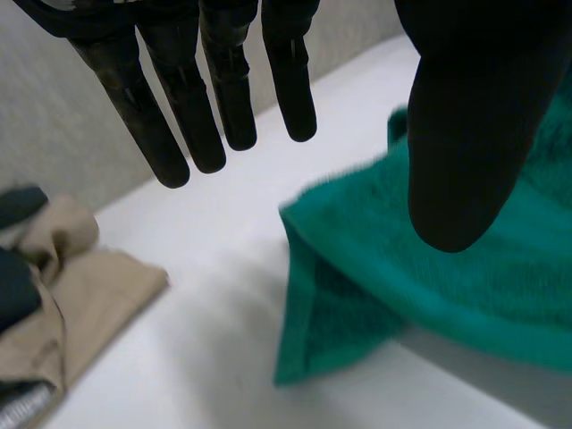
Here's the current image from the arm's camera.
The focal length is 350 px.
The camera is separated from the surface at (233, 287) by 23.9 cm.
From the viewpoint of this photo, the surface at (115, 310) is 25.2 cm away.
Of the surface at (263, 388) and the surface at (424, 376), the one sitting further away is the surface at (263, 388).
Looking at the surface at (318, 392) and the surface at (292, 291), what sits nearer the lens is the surface at (318, 392).
